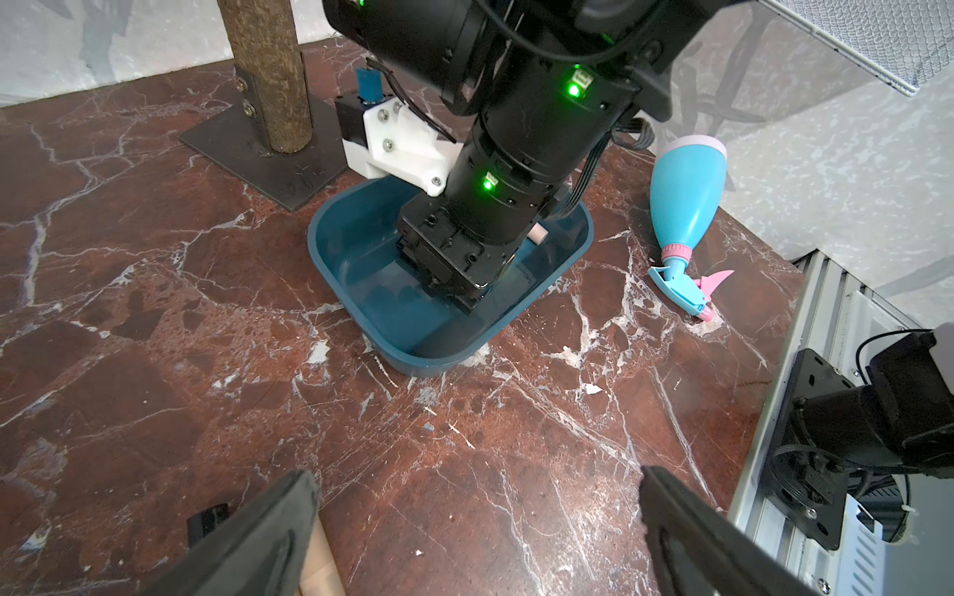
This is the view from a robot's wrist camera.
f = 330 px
left or right to line up w/ the beige tube seen at (319, 572)?
left
Would the gripper still be short of the beige tube seen at (319, 572) after advancing 2 centimetres in the direction it points?
yes
For the beige tube seen at (319, 572), give the up-or-down offset from the gripper's boresight in the wrist image. In cm, please.
down: 13.9 centimetres
